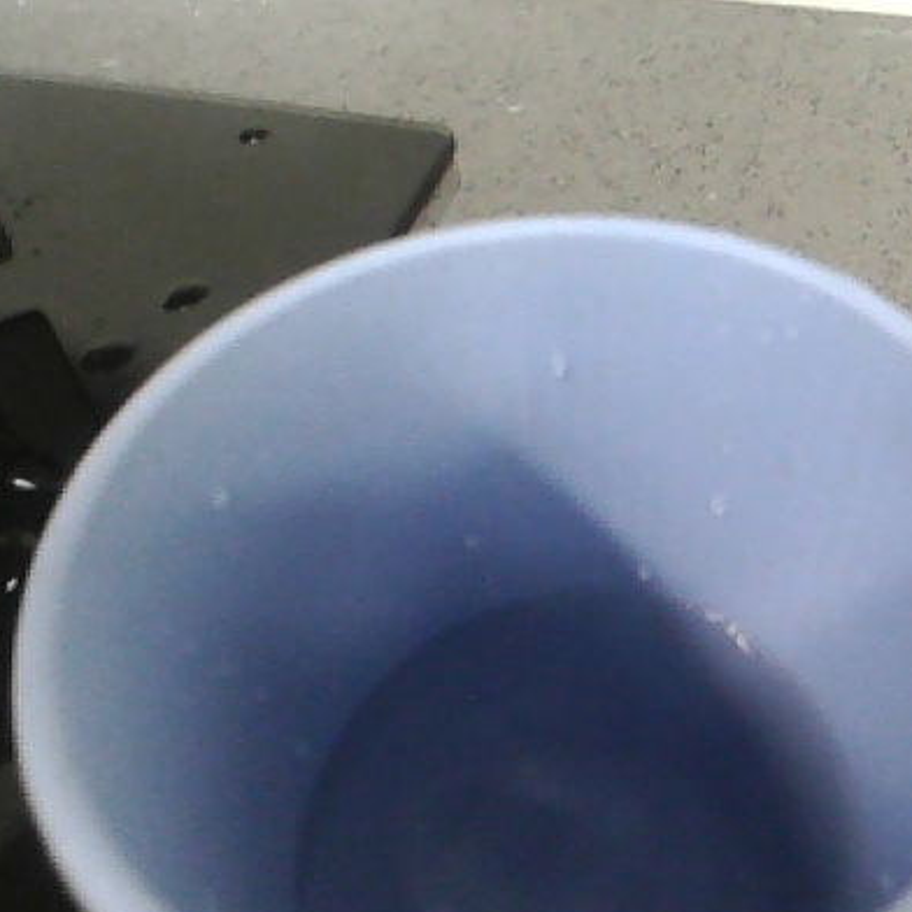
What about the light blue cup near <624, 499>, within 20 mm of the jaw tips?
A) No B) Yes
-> A
